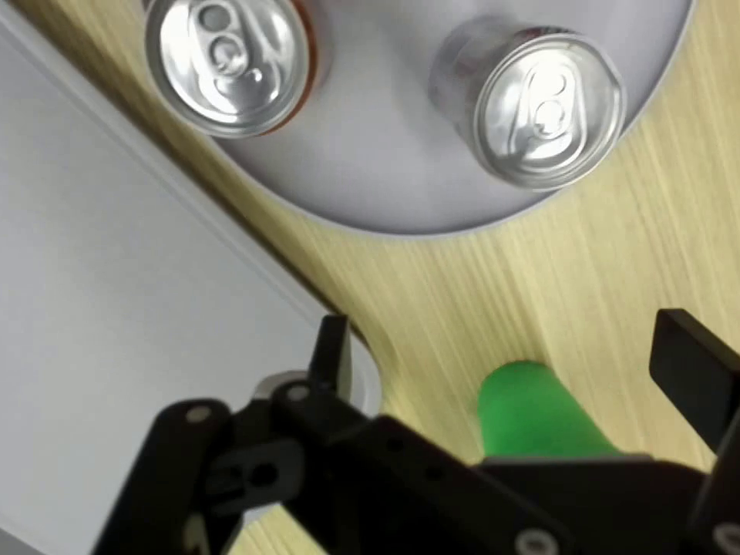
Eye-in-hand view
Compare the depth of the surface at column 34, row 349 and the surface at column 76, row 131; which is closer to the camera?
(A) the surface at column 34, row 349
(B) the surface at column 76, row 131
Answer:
(B) the surface at column 76, row 131
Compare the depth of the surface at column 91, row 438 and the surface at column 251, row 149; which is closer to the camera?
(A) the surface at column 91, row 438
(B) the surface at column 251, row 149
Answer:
(B) the surface at column 251, row 149
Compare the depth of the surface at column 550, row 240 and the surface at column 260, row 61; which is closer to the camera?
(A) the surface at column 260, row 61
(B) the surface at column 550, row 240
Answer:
(A) the surface at column 260, row 61
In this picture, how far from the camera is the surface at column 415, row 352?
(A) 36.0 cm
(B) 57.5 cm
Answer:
(A) 36.0 cm
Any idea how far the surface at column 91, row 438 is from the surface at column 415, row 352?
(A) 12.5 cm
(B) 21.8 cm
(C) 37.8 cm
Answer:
(B) 21.8 cm
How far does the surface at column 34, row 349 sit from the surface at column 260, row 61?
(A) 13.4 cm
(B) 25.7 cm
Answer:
(B) 25.7 cm
